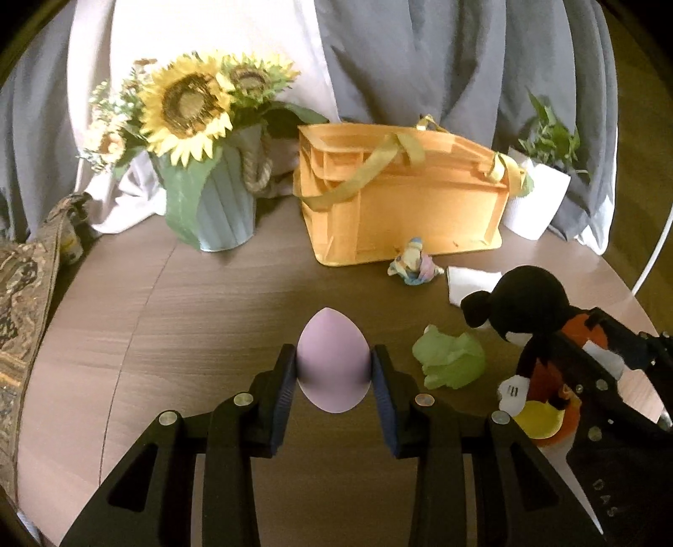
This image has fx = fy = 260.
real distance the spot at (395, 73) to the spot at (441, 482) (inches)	18.9
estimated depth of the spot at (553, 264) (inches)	13.3
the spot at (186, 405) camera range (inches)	6.9
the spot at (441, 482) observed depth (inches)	1.7
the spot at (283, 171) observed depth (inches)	17.3
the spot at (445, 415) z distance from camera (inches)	2.6
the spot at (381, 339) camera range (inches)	9.1
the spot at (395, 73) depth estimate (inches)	12.1
